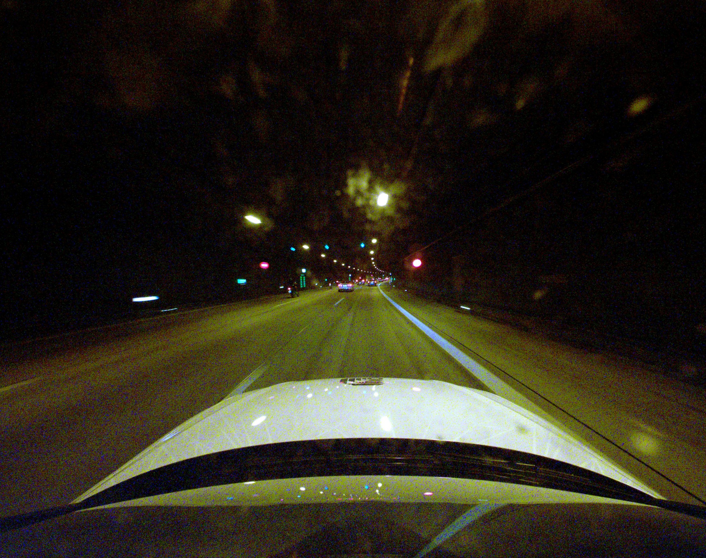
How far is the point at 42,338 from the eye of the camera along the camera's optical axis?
281 inches

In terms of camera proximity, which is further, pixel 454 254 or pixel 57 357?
pixel 454 254

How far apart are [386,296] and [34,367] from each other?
20143mm

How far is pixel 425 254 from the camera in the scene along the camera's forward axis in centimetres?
2400

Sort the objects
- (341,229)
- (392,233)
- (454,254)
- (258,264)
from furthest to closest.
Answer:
1. (258,264)
2. (392,233)
3. (341,229)
4. (454,254)

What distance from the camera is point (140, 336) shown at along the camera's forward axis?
7366 mm

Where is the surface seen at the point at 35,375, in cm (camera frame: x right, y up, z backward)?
(-531, -159, -436)

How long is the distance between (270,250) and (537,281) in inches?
965

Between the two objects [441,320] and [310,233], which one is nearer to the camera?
[441,320]

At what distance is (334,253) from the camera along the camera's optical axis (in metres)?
35.1

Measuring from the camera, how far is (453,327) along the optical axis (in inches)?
318

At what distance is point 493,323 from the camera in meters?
8.86

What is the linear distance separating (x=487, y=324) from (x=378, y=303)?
26.6ft

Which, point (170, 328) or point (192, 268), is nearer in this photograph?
point (170, 328)

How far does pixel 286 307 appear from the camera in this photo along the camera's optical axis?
14.4 metres

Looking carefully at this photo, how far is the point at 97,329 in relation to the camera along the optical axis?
8.42 m

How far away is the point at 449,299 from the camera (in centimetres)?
1668

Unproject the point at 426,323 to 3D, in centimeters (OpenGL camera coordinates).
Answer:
(229, -152, -880)

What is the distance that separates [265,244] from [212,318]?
15.5 meters

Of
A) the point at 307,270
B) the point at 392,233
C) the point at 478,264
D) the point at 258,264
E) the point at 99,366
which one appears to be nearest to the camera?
the point at 99,366

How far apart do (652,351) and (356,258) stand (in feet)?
136

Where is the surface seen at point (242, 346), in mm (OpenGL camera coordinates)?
(-2644, -1565, -6034)

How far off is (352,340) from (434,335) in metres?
2.25
